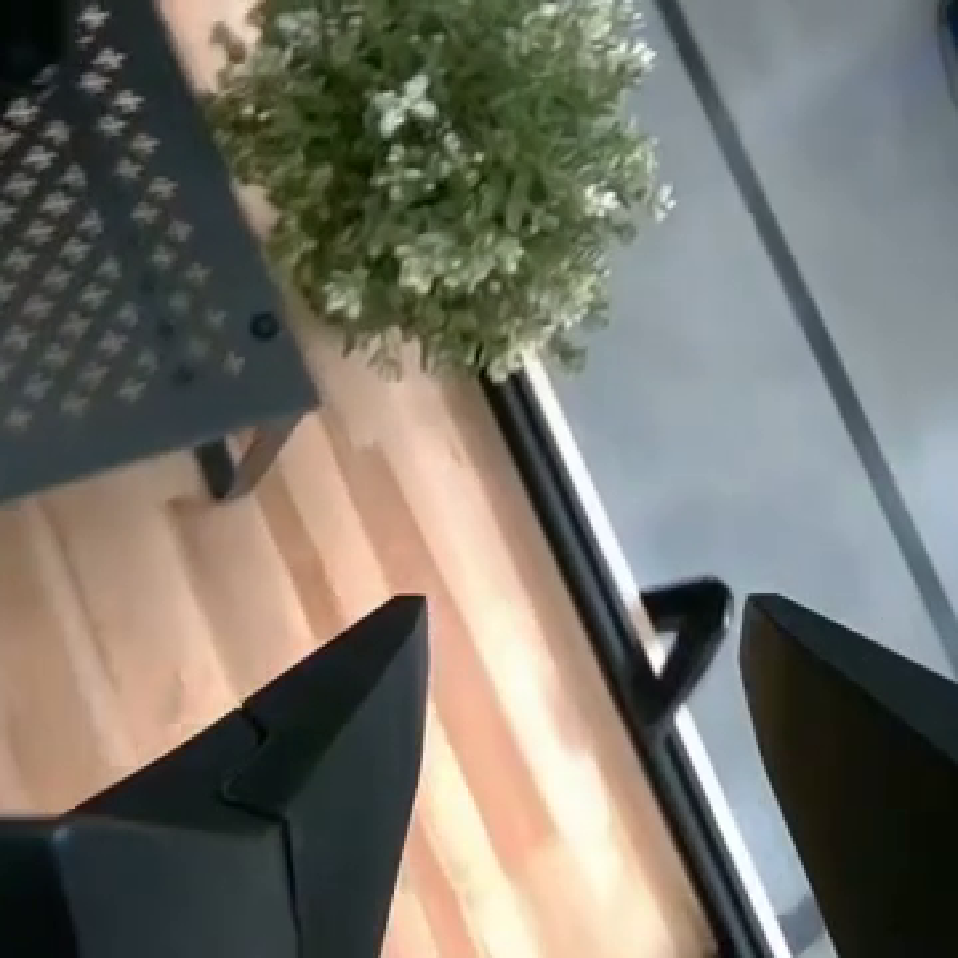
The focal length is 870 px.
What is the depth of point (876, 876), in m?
0.076
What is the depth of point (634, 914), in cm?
45.7
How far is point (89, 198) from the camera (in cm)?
27.0
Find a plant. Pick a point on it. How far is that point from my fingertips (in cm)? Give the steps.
Where the fingertips would meet: pixel (601, 630), depth ≈ 10.9 cm
Plant: pixel (421, 118), depth ≈ 29.4 cm
Forward = object depth - fingertip depth = 29.4 - 10.9 = 18.5 cm
Right of the fingertips ≈ -4.3 cm
Down from the fingertips ≈ -14.3 cm
Total distance = √(forward² + right² + down²) = √(18.5² + (-4.3)² + (-14.3)²) = 23.8 cm
